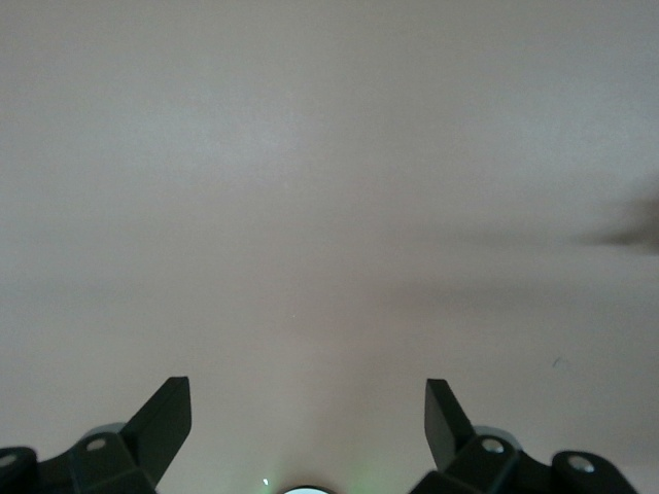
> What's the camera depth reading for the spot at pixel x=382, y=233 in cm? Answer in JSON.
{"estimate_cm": 59.3}
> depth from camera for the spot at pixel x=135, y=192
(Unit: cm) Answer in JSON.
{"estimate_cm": 60.3}
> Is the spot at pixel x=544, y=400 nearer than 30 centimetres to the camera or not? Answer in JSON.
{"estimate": false}
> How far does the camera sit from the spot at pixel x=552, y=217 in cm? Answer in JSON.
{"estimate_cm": 57.5}
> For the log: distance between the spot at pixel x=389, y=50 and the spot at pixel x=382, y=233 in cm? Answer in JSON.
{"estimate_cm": 25.3}
